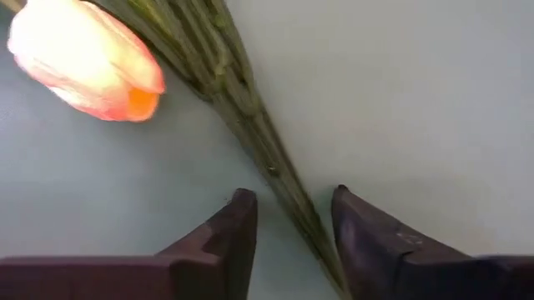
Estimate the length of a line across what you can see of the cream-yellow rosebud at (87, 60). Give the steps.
Actual size ~ 3.0 cm
Edge pixels: (60, 97), (118, 20)
Size in the image = sqrt((118 - 60)**2 + (97 - 20)**2) = 96 px
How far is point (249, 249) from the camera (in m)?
0.09
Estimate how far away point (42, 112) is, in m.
0.10
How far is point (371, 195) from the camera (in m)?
0.11
